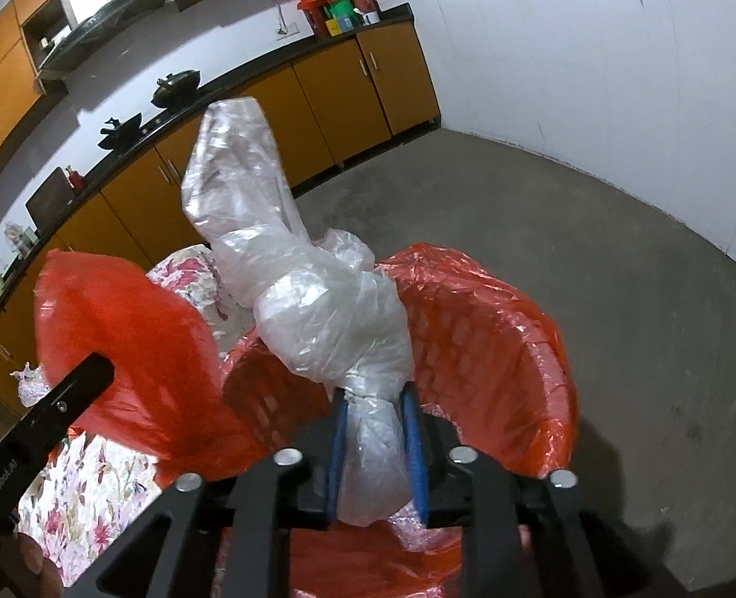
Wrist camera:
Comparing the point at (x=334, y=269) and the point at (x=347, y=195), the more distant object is the point at (x=347, y=195).
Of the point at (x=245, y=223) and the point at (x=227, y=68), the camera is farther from the point at (x=227, y=68).
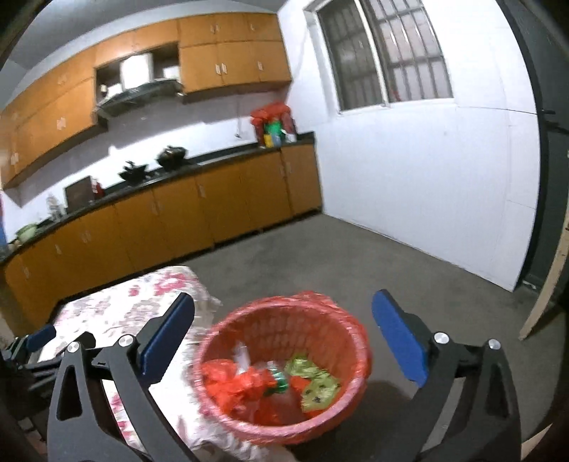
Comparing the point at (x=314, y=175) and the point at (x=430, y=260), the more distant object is the point at (x=314, y=175).
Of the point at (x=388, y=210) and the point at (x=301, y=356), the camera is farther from the point at (x=388, y=210).
